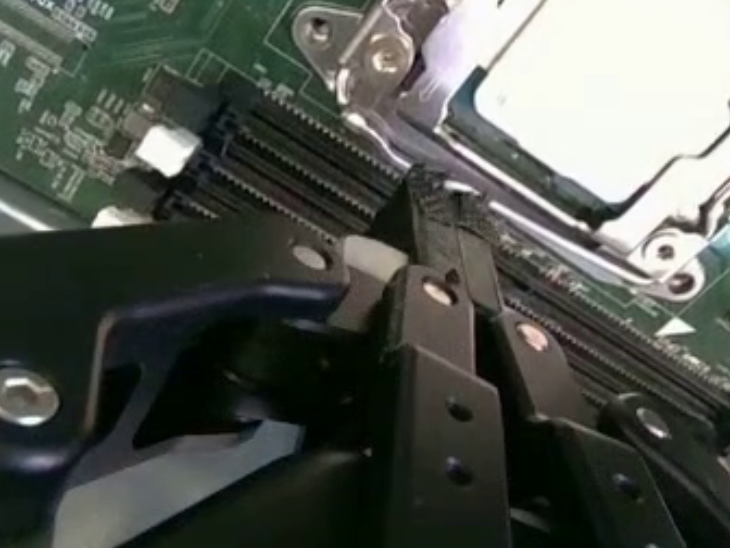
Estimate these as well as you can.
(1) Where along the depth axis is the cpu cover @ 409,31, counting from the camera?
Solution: ~6.0 inches
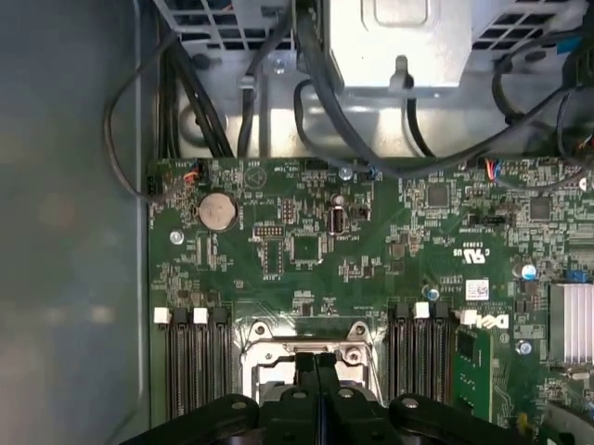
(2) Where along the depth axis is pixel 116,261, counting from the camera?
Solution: ~6.9 inches
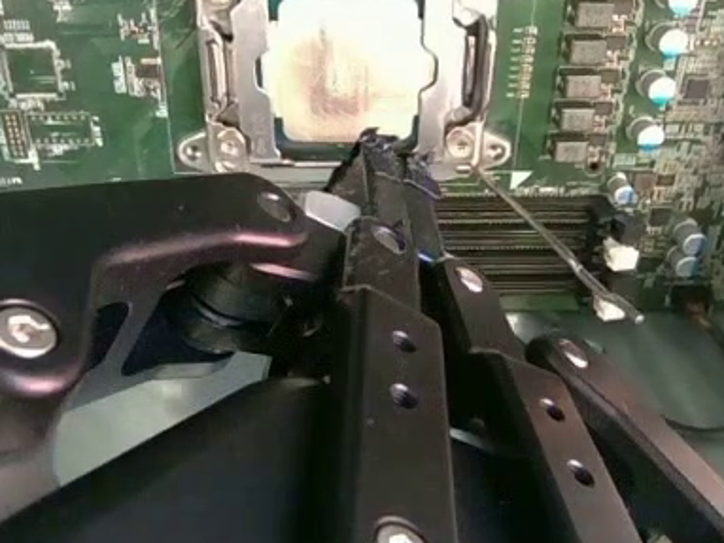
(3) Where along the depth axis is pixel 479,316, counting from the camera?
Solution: ~4.6 inches
